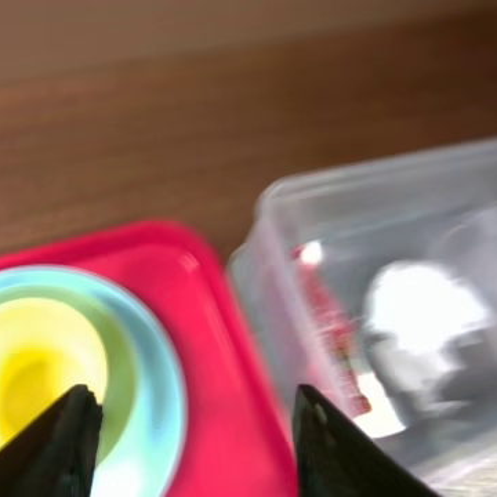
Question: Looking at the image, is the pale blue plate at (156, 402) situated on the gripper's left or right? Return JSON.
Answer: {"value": "left"}

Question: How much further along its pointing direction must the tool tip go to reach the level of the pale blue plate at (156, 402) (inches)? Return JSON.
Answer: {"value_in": 6.0}

